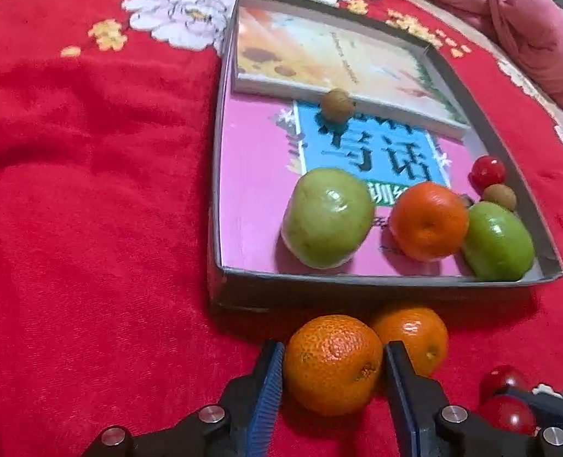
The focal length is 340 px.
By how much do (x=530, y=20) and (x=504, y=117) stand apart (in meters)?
0.401

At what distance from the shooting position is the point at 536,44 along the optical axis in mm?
480

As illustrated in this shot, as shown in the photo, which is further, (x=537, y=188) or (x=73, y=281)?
(x=537, y=188)

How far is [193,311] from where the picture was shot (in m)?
0.134

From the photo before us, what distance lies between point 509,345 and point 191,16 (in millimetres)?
362

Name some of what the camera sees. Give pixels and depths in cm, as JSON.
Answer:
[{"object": "tray floor", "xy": [344, 52], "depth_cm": 27.7}, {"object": "orange", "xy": [333, 363], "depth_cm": 10.1}, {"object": "grey tray", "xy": [388, 283], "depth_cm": 12.7}]

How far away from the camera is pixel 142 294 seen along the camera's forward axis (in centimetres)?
13.1

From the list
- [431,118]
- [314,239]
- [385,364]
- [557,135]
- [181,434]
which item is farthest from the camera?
[557,135]

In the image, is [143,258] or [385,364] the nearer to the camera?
[385,364]

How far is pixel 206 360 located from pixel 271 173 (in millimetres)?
102

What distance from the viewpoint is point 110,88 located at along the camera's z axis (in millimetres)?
184

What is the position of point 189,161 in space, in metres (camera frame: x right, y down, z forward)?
(-0.050, -0.037, 0.177)

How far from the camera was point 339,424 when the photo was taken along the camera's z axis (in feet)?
0.421

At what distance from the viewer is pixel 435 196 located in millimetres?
156

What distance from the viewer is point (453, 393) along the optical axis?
0.146 metres

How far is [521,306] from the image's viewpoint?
0.619 feet

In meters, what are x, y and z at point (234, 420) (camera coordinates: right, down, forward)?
(-0.014, 0.048, 0.076)

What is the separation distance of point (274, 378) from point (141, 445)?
4.9 cm
